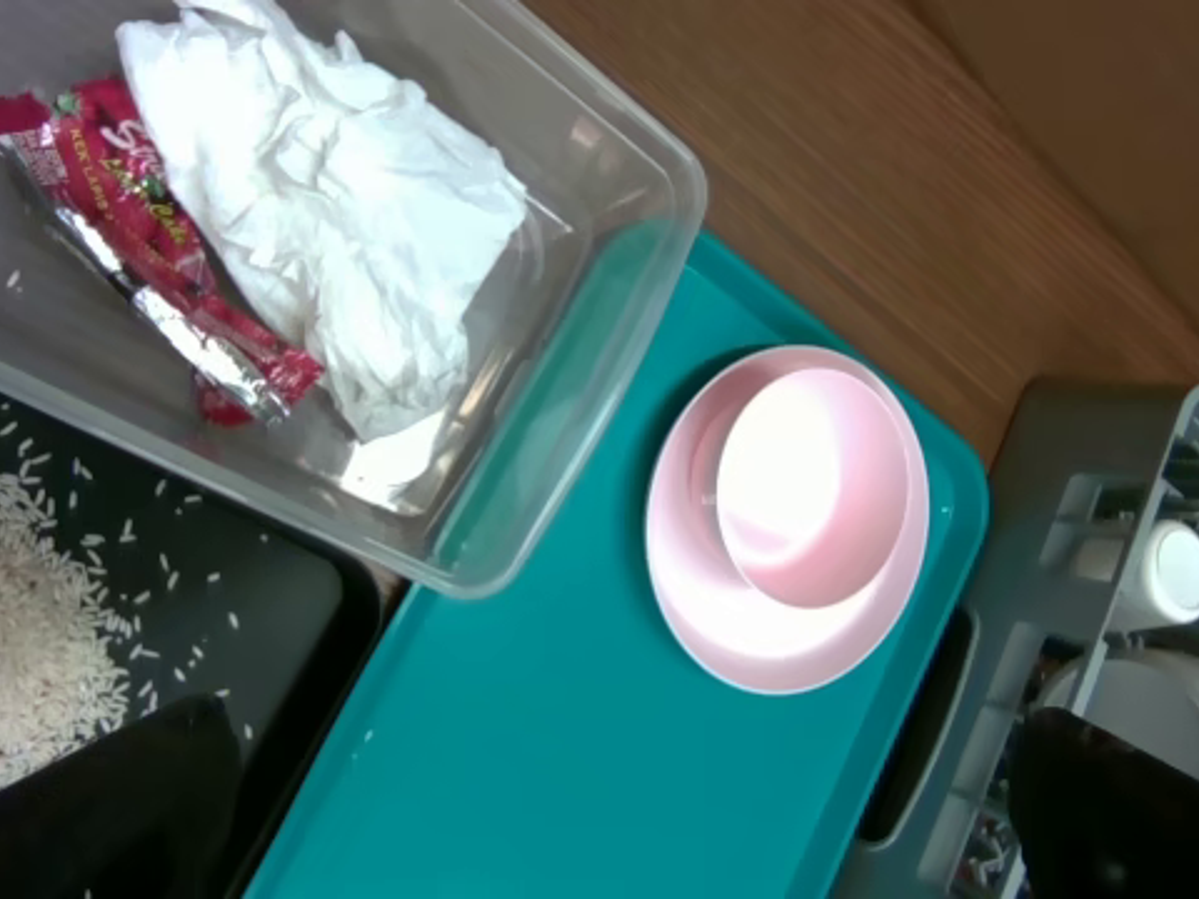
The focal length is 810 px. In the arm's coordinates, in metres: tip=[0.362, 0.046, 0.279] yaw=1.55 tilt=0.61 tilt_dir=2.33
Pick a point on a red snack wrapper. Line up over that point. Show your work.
Red snack wrapper: pixel (83, 151)
Spot straight below the gripper: (349, 521)
Error right in the picture ≈ -0.083 m
Error up in the picture ≈ 0.127 m
Picture right, in the arm's axes = (cos(yaw), sin(yaw)) = (cos(1.55), sin(1.55)) = (0.021, 1.000)
Picture up, in the arm's axes = (-sin(yaw), cos(yaw)) = (-1.000, 0.021)
Move = error right × picture right + error up × picture up = -0.083 × (0.021, 1.000) + 0.127 × (-1.000, 0.021) = (-0.129, -0.080) m
Goal = tip + move = (0.362, 0.046) + (-0.129, -0.080) = (0.233, -0.034) m
Length of the move = √((-0.129)² + (-0.080)²) = 0.152 m
Lined up before the move (within 0.02 m)? 0.152 ≥ 0.02, so no
